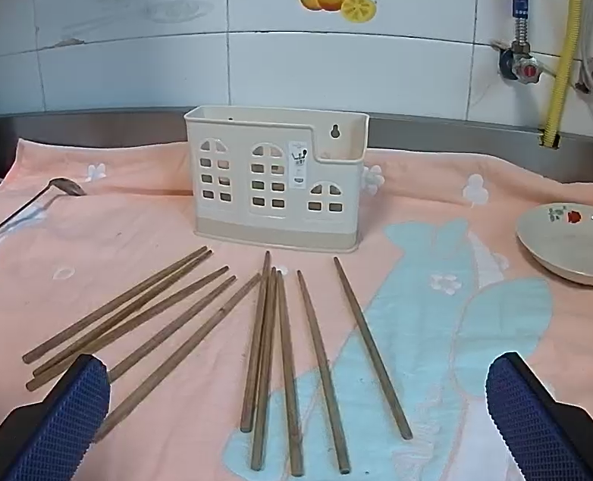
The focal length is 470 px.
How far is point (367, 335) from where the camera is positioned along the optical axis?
38.8cm

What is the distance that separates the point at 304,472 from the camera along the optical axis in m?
0.273

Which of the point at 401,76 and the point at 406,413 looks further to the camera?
the point at 401,76

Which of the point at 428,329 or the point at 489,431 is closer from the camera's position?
the point at 489,431

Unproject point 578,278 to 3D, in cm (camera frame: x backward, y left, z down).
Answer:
(-43.3, -30.1, 4.2)

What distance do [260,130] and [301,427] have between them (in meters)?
0.290

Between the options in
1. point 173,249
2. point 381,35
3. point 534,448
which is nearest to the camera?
point 534,448

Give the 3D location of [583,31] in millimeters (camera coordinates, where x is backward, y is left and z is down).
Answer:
(-481, -377, -271)

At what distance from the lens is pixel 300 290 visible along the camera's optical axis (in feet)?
1.492

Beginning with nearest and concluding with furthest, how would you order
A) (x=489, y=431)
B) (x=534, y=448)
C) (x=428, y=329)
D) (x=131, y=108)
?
(x=534, y=448) → (x=489, y=431) → (x=428, y=329) → (x=131, y=108)

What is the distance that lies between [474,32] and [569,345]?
40.7 cm

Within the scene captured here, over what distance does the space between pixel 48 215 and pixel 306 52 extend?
415 mm

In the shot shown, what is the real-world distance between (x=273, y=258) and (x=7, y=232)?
1.149 ft

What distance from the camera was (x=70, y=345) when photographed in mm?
365

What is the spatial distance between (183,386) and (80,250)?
0.853ft

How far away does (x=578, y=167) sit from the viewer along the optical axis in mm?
569

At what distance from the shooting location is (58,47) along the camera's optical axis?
0.623 meters

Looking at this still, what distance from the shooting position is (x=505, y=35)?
0.530 meters

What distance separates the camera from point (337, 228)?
506 millimetres

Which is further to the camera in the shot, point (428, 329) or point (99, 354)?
point (428, 329)

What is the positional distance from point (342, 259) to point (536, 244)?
234 millimetres

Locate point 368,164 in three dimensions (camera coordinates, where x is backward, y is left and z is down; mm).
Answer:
(-614, -96, -101)

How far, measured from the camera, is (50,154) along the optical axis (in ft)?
2.195
